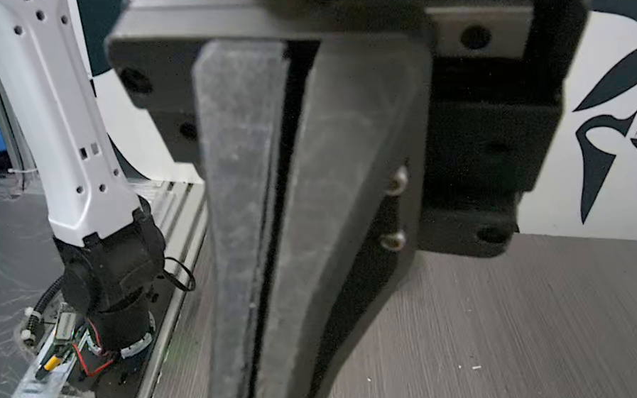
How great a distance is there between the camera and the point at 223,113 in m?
0.096

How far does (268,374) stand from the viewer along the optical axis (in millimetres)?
80

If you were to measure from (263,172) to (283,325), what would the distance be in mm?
27

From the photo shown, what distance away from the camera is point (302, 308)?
3.23 inches

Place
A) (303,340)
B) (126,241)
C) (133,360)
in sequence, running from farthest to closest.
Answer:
(133,360), (126,241), (303,340)

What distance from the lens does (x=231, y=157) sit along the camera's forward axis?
9.2 centimetres

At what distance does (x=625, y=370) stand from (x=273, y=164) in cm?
57.8

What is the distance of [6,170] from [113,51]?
0.780 meters

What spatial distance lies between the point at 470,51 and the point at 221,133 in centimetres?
5.4

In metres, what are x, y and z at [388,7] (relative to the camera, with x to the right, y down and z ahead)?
(0.014, -0.036, 0.103)

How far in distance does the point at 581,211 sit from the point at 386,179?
799 mm

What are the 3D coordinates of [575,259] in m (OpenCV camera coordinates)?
(0.353, 0.082, 0.676)

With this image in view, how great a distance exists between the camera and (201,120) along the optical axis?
0.097m

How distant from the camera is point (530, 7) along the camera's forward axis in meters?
0.098

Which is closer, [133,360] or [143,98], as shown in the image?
[143,98]

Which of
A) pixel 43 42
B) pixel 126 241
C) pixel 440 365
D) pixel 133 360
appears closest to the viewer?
pixel 43 42

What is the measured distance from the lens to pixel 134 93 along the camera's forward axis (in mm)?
117

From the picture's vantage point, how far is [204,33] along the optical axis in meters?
0.105

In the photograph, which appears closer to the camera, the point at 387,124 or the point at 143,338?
the point at 387,124

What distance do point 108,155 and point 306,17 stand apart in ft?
1.074

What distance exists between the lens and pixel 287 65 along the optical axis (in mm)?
98

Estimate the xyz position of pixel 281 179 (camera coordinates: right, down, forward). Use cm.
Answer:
(-0.8, -0.3, 9.3)

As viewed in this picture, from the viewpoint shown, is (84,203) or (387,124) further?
(84,203)
